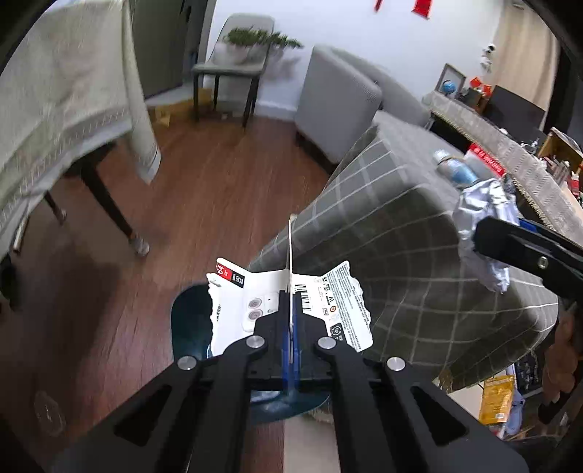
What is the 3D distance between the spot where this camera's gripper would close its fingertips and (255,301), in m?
0.024

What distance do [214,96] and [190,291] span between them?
5.204ft

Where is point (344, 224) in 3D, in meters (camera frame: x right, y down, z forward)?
(0.064, -0.019, 0.256)

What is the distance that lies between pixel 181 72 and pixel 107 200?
7.849ft

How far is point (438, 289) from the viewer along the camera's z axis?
17.8 centimetres

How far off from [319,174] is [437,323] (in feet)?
3.458

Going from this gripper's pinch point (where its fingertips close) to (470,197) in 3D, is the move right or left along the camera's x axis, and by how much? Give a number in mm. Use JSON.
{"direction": "right", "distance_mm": 88}

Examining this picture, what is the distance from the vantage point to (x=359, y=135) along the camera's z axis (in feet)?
2.993

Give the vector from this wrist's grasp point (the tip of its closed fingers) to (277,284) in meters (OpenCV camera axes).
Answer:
(-0.008, -0.005, 0.019)

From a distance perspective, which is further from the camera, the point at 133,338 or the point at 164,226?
the point at 164,226

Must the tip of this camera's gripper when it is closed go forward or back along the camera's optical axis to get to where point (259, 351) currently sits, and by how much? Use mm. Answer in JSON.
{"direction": "back", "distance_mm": 58}

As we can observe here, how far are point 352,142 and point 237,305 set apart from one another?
1.004m

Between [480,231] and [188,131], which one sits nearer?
[480,231]

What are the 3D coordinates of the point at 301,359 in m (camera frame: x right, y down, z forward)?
(0.004, 0.042, 0.072)

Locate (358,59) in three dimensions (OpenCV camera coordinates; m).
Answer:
(0.468, -1.237, 1.092)

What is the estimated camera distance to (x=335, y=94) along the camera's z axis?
0.875 meters

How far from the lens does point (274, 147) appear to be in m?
1.217

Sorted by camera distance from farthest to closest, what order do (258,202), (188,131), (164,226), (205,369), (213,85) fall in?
(213,85) > (188,131) > (258,202) > (164,226) > (205,369)

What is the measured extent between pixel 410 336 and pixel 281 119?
67.64 inches

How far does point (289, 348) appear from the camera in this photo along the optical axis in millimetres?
80

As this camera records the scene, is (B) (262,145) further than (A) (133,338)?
Yes

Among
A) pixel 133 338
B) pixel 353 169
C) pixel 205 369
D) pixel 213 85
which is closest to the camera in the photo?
pixel 205 369

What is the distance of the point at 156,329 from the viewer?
0.498 metres

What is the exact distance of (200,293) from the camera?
340 mm

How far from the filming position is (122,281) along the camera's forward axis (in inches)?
21.50

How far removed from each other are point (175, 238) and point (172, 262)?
101 mm

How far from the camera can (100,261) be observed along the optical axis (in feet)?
1.827
